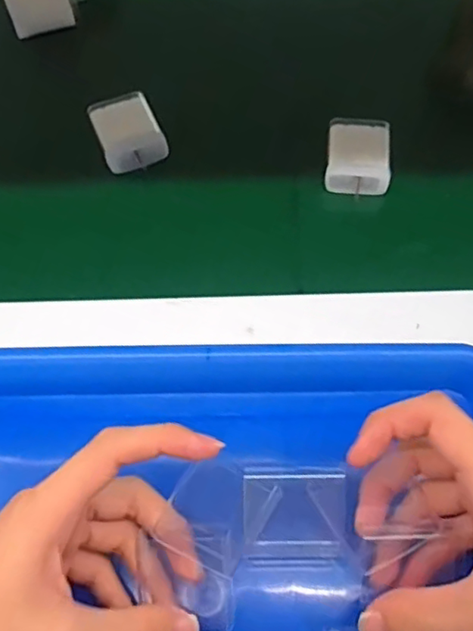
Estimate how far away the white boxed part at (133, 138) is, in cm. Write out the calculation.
Opposite edges: (116, 97), (143, 169)
Real size: about 5.4 cm
Size in pixels = sqrt((143 - 116)^2 + (169 - 97)^2) = 77 px
Focal length: about 590 px
Depth = focal length * real size / size in pixels = 590 * 5.4 / 77 = 41.4 cm
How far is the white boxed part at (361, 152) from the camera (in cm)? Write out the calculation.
Opposite edges: (356, 119), (356, 196)
Real size: about 5.3 cm
Size in pixels = 196 - 119 = 77 px
Depth = focal length * real size / size in pixels = 590 * 5.3 / 77 = 40.6 cm
